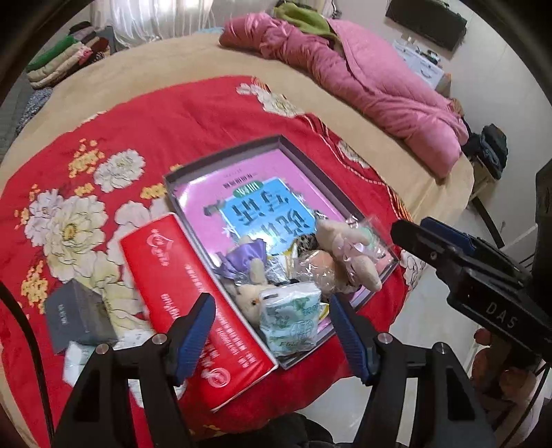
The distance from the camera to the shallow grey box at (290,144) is 35.2 cm.
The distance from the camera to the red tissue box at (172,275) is 16.6 cm.
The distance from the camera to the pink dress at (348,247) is 20.4 cm.
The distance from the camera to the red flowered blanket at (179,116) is 38.2 cm.
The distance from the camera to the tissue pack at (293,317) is 18.0 cm.
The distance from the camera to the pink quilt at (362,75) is 51.0 cm.
